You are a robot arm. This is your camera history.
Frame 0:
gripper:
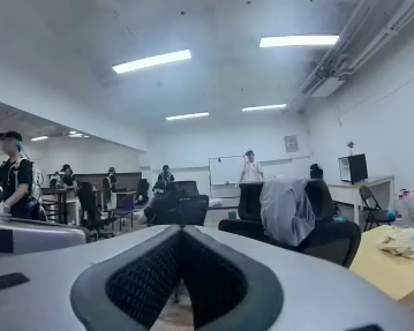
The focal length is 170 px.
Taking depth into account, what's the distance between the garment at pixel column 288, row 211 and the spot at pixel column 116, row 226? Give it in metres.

The distance is about 3.96 metres.

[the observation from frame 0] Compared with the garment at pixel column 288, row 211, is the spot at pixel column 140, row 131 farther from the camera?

yes

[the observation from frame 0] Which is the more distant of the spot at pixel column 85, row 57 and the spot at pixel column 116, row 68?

The spot at pixel column 85, row 57 is the farther one.

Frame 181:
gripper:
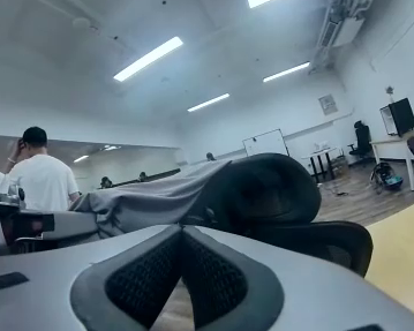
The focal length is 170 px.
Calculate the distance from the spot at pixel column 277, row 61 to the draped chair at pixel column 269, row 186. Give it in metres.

Just about 4.87 metres.

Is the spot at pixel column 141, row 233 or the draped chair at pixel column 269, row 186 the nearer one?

Looks like the spot at pixel column 141, row 233.

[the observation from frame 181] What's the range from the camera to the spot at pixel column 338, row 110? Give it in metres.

It's roughly 4.15 metres from the lens.

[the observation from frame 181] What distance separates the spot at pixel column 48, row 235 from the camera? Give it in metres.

It's roughly 0.14 metres from the lens.

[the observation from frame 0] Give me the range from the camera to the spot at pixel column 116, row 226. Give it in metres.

Depth: 3.49 metres.

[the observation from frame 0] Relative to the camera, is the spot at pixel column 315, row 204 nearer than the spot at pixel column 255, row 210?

yes

